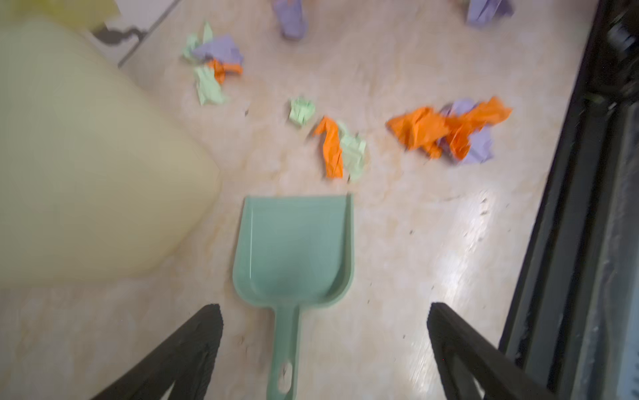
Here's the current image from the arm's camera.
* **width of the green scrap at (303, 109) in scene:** 3.7 cm
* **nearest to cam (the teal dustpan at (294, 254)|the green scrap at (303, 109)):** the teal dustpan
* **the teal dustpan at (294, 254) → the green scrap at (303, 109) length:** 19.8 cm
